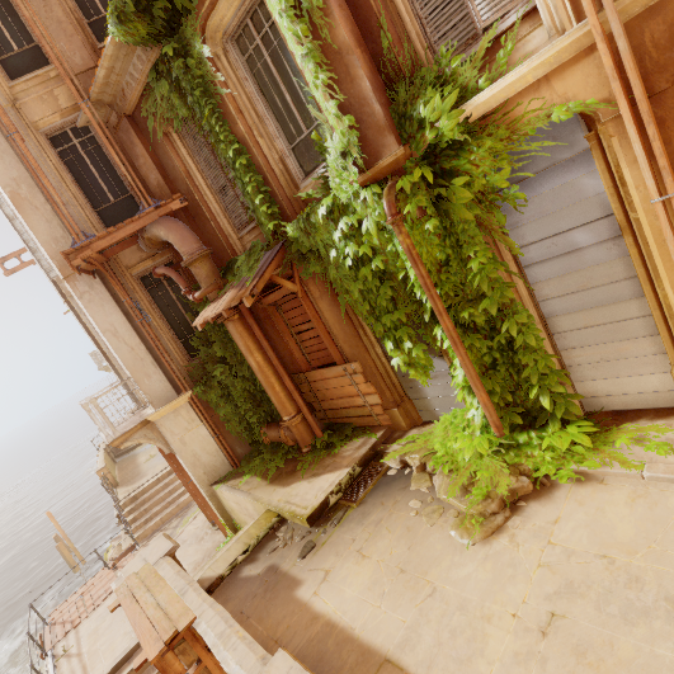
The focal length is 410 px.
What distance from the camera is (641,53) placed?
4067 mm

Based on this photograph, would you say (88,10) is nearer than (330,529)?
No

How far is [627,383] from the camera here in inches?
230

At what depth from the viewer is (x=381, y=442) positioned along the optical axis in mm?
8480

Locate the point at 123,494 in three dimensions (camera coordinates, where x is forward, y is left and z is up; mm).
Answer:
(17188, 9426, -6931)

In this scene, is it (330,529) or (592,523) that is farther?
(330,529)

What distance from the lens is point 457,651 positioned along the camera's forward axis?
4117 millimetres

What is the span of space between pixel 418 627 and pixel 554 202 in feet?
17.4

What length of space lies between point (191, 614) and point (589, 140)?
23.4 ft

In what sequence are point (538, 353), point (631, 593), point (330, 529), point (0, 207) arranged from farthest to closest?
point (0, 207) > point (330, 529) > point (538, 353) > point (631, 593)

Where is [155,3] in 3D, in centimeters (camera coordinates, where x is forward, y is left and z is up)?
(643, 292, 532)

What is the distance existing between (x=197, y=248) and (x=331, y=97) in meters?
4.27

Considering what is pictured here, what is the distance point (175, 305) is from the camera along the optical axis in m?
10.7

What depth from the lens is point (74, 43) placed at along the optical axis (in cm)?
925

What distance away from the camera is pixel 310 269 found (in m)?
7.67

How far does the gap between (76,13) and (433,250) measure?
10.5 m

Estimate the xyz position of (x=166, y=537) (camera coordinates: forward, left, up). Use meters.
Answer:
(6.90, 3.01, -3.53)

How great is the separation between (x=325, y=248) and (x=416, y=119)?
244cm

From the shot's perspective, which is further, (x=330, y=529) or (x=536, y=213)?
(x=330, y=529)

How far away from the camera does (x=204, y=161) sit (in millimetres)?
8725

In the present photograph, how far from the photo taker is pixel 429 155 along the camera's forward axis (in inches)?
215

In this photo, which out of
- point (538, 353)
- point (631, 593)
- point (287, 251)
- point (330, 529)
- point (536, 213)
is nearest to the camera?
point (631, 593)

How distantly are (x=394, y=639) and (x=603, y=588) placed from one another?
2.22 m
